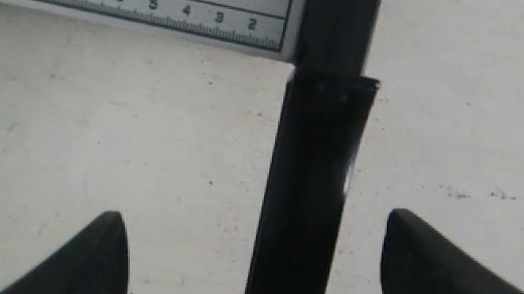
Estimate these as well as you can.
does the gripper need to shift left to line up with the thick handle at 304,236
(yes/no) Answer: no
